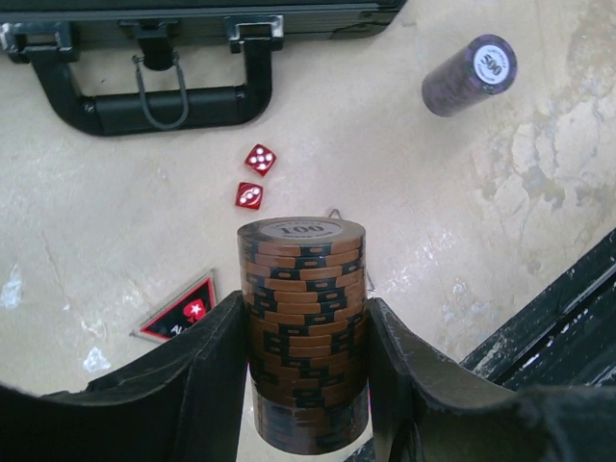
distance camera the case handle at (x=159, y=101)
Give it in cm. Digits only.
27.4

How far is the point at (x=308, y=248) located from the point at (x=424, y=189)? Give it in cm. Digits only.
24.5

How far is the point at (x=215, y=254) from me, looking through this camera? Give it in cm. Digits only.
30.6

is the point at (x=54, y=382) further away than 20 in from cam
No.

